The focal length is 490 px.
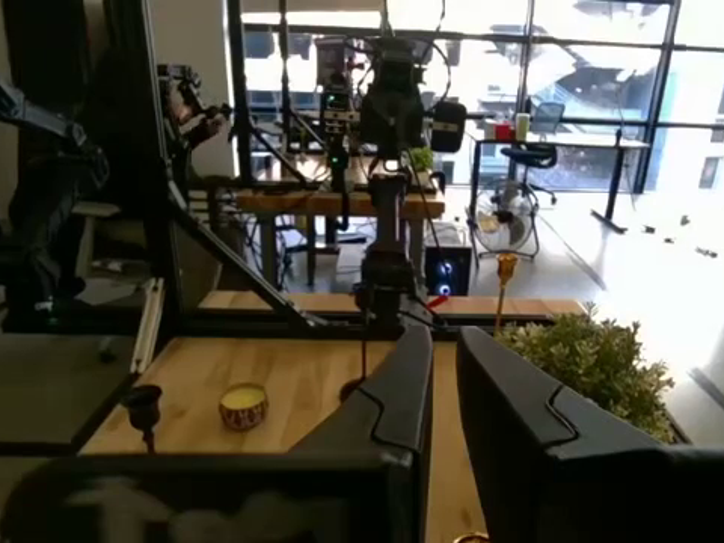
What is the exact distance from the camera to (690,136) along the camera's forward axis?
13.755ft

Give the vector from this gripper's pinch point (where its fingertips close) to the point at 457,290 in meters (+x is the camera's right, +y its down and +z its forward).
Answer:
(0.494, 0.082, 2.477)

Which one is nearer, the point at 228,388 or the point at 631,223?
the point at 228,388

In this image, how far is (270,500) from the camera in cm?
3.7

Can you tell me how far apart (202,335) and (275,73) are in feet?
10.811

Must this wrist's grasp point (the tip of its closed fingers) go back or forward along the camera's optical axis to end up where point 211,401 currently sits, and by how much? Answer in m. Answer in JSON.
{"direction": "forward", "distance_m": 0.587}

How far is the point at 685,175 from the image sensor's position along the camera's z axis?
14.070 feet

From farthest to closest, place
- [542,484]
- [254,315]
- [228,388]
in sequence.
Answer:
1. [254,315]
2. [228,388]
3. [542,484]

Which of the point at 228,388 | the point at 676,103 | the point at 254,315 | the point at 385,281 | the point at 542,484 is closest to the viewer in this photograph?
the point at 542,484

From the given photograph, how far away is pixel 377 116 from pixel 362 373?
0.379 m

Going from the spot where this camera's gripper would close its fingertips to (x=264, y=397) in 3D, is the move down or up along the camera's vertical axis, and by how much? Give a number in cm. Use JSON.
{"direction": "down", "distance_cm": 14.5}

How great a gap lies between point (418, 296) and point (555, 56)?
13.470 feet

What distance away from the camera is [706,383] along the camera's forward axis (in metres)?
2.194

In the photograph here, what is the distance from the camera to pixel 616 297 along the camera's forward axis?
3109 mm

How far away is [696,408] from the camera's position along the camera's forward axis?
202.8 cm

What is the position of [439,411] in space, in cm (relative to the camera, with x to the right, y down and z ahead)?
(10.9, 19.3, 67.4)

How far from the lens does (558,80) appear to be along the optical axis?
4.196 metres

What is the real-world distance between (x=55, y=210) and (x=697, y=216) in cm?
487.3

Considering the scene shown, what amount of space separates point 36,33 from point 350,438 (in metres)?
3.466

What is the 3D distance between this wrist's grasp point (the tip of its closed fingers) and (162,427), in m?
0.629

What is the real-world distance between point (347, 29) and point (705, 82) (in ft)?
10.362

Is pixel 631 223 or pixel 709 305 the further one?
pixel 631 223

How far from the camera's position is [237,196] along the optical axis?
6.133ft

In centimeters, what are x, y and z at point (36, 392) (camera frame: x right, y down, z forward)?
(-137.0, 51.5, 219.8)

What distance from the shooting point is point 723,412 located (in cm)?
198.6

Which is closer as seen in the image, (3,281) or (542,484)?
(542,484)

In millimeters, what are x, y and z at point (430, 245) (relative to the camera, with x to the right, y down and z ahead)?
(361, -137, 2533)
